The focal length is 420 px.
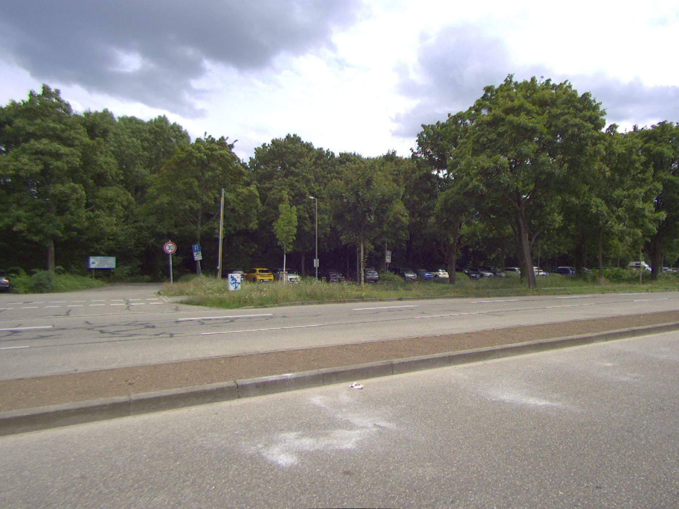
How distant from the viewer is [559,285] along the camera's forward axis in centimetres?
2561

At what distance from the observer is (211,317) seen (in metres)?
12.1

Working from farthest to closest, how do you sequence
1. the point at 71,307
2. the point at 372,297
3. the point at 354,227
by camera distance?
the point at 354,227 → the point at 372,297 → the point at 71,307

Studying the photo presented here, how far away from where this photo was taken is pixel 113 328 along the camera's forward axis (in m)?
9.63

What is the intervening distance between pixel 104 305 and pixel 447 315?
497 inches

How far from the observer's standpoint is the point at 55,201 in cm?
3183

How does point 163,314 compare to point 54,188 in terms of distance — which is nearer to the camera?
point 163,314

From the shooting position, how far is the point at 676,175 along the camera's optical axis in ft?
114

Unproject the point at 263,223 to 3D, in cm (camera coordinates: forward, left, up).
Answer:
(4405, 789, 309)

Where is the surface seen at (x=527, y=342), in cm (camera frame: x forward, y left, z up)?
(671, -308, -139)

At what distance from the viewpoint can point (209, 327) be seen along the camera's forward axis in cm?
979

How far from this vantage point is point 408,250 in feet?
181

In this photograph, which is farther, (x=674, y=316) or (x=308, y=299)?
(x=308, y=299)

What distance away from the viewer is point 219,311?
45.7ft

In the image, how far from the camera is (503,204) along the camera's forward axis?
24.9 m

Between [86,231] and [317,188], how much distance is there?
20907 millimetres

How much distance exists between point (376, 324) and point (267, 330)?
2550 millimetres

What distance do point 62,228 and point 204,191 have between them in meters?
10.3

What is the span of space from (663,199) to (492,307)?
32.8m

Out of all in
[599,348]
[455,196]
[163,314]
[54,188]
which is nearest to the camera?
[599,348]

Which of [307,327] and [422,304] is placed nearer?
[307,327]

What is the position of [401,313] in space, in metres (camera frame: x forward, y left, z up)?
(12.41, -1.85, -1.69)

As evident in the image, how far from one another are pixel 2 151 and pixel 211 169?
47.8 ft
